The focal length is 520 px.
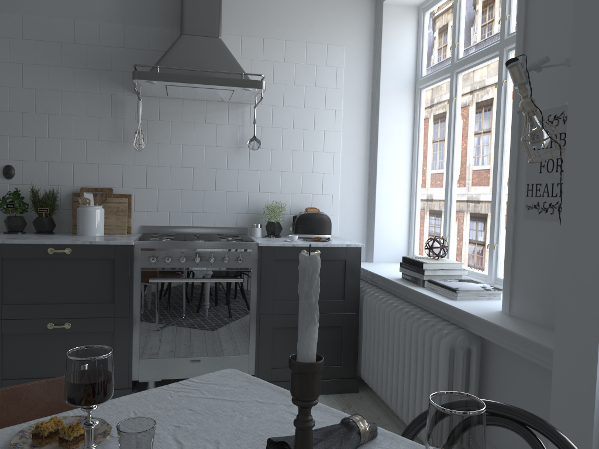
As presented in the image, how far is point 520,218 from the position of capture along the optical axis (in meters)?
2.30

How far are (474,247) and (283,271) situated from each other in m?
1.24

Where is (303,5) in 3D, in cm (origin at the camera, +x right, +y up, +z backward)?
(3, 168, -398)

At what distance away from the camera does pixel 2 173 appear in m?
3.59

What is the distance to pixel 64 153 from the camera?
3.67 meters

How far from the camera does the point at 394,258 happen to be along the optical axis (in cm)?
417

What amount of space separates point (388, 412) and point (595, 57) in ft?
7.94

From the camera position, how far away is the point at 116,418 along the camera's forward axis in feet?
3.76

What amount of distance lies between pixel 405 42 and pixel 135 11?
2.04 meters

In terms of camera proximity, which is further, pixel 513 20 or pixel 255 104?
pixel 255 104

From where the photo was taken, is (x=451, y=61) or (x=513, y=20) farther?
(x=451, y=61)

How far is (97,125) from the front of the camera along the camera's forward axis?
3710 mm

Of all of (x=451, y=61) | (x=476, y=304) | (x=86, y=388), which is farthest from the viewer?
(x=451, y=61)

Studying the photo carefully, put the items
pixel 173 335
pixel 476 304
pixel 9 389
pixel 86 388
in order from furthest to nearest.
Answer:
pixel 173 335 > pixel 476 304 > pixel 9 389 > pixel 86 388

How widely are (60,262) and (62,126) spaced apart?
42.6 inches

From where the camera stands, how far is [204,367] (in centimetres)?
336

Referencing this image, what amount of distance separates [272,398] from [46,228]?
280cm

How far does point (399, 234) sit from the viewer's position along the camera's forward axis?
4.16 m

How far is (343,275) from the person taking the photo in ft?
11.6

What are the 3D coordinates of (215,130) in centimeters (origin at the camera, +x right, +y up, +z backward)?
(-63, 71, -389)

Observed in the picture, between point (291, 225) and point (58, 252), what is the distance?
1680mm

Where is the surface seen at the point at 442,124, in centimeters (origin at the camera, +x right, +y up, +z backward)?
(104, 72, -376)

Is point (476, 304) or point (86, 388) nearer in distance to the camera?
point (86, 388)
